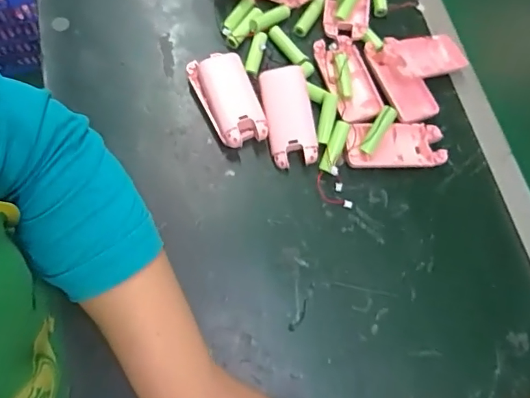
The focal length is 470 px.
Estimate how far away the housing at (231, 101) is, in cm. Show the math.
Edges: (208, 56), (246, 142)
Real size ≈ 9.1 cm
Size in the image = √((246 - 208)² + (142 - 56)²) = 94 px
Distance = focal length · real size / size in the image = 470 · 9.1 / 94 = 45.5 cm
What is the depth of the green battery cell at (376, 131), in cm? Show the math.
Edges: (393, 108), (362, 153)
Real size ≈ 5.3 cm
Size in the image = √((393 - 362)² + (153 - 108)²) = 55 px
Distance = focal length · real size / size in the image = 470 · 5.3 / 55 = 45.3 cm
